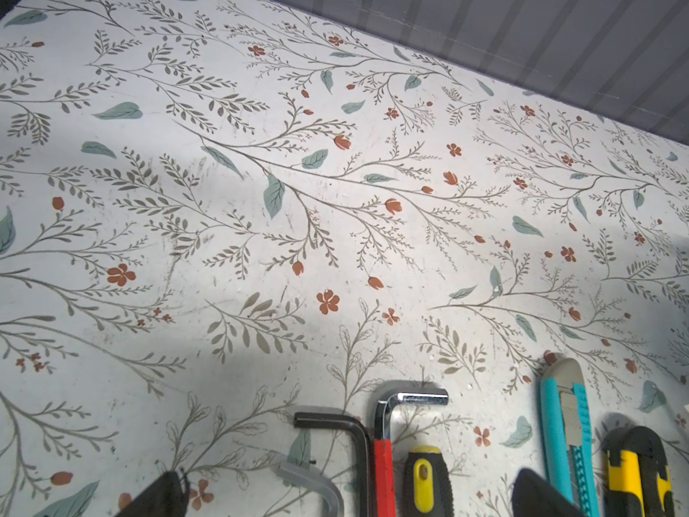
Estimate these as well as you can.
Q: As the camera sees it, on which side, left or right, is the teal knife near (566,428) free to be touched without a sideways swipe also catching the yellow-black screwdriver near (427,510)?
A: right
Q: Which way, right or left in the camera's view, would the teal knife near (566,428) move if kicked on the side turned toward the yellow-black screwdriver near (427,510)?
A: right
